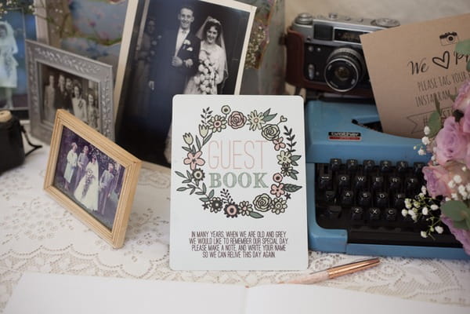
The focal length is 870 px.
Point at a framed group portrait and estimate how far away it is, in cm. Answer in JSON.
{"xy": [91, 177], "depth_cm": 103.0}
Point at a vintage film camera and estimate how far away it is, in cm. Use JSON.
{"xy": [330, 52], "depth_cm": 111.6}
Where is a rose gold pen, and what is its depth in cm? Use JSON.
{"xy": [335, 272], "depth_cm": 96.3}
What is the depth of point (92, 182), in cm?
102.8
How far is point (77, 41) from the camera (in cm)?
116.4
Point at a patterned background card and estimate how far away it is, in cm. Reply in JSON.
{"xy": [237, 183], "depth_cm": 98.8}
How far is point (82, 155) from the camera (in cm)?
103.9
